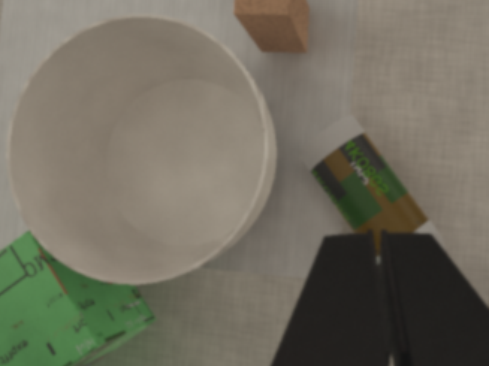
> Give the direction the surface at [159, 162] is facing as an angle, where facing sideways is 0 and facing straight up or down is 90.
90°
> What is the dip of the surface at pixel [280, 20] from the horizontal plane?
89°
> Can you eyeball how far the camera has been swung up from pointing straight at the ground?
12°
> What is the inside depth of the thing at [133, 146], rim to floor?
10.5 centimeters
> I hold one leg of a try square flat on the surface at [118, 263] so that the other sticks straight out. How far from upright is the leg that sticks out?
84°
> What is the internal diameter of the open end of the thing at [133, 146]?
15.5 centimeters
